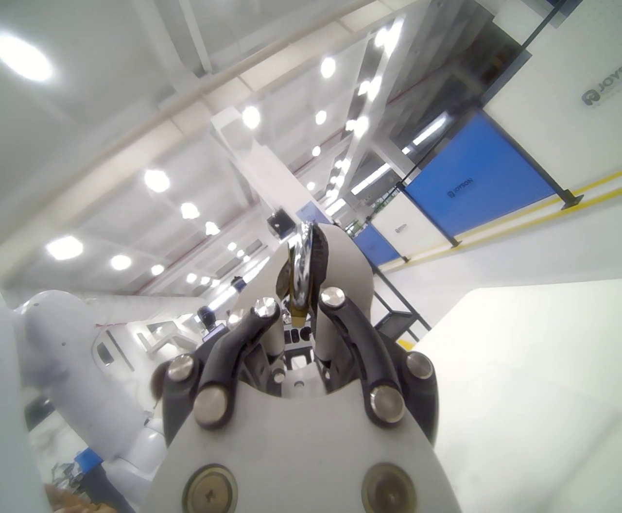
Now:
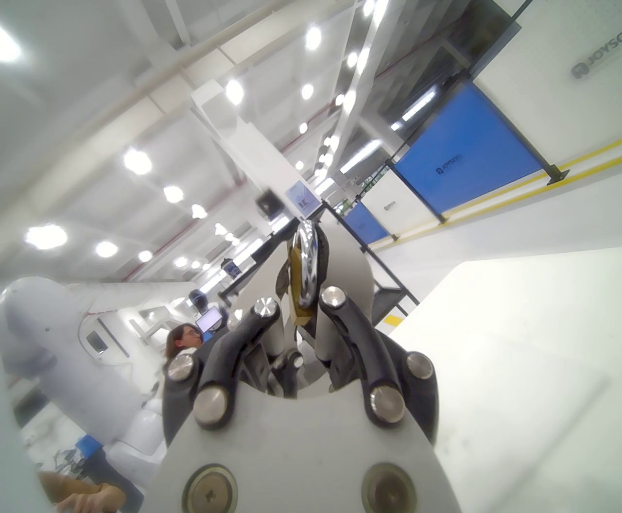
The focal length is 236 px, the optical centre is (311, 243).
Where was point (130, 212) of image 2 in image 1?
[146, 227]
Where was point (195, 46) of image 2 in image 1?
[216, 75]
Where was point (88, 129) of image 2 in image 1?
[112, 148]
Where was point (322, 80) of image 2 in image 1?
[335, 106]
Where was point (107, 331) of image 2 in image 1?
[114, 343]
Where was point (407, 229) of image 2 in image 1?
[419, 251]
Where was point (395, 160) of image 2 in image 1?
[406, 183]
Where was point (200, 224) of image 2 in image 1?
[213, 240]
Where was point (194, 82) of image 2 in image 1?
[214, 107]
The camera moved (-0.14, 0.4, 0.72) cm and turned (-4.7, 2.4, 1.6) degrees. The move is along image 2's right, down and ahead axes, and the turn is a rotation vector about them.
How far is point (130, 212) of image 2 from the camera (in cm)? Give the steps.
In image 1: (146, 227)
Lens distortion: too large to triangulate
Depth by eye ≈ 349.7 cm
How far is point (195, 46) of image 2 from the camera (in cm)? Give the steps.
In image 1: (216, 75)
Lens distortion: too large to triangulate
Depth by eye ≈ 237.7 cm
